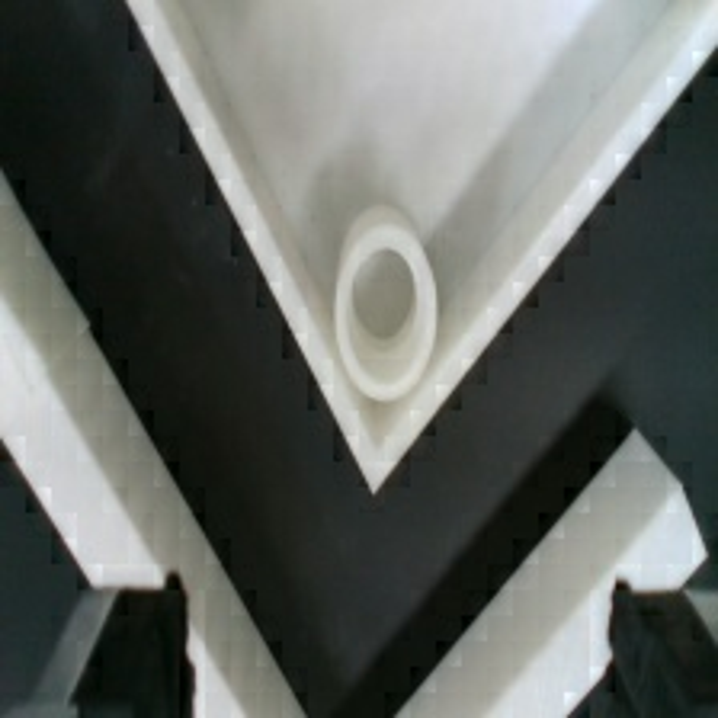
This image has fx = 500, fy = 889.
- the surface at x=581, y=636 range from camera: 18.4 cm
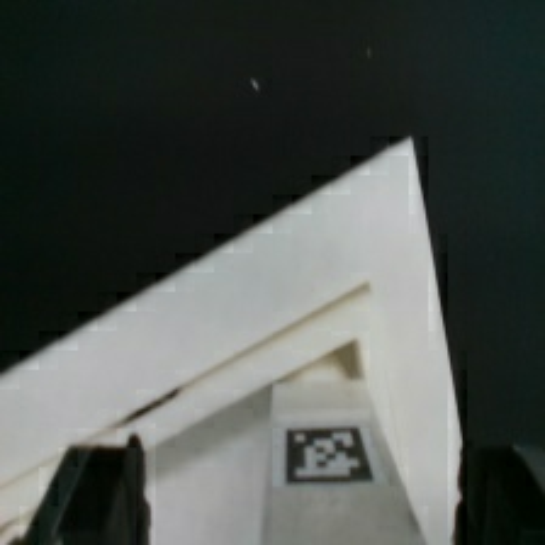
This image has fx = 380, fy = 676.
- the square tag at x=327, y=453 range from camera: 9.6 cm
